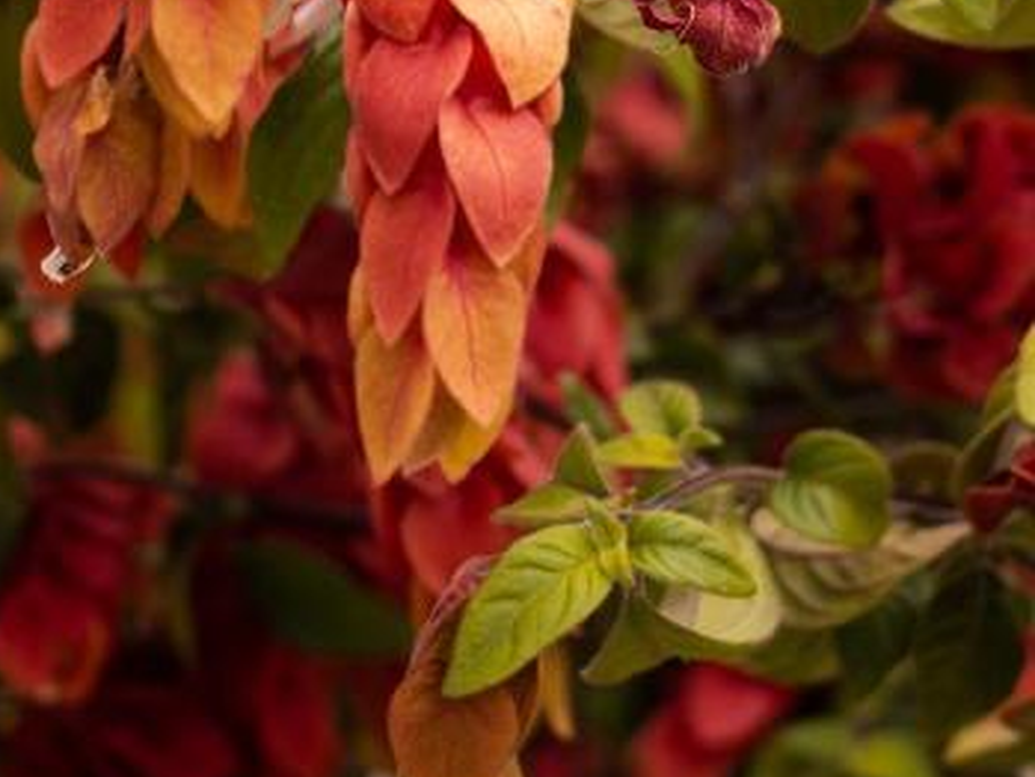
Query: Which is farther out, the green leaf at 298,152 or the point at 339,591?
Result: the point at 339,591
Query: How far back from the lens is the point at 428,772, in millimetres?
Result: 615 mm
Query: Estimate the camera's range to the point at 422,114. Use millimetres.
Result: 590 mm
